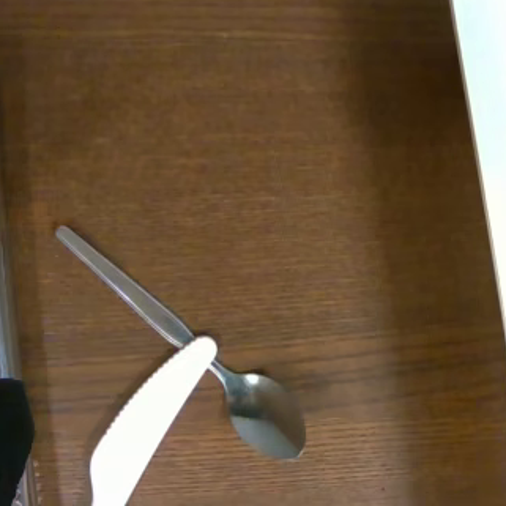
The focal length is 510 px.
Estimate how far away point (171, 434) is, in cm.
22.1
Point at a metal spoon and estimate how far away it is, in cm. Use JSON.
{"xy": [265, 413], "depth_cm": 21.2}
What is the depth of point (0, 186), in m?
0.227
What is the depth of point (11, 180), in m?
0.227
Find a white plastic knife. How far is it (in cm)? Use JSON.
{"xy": [128, 443], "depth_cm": 21.7}
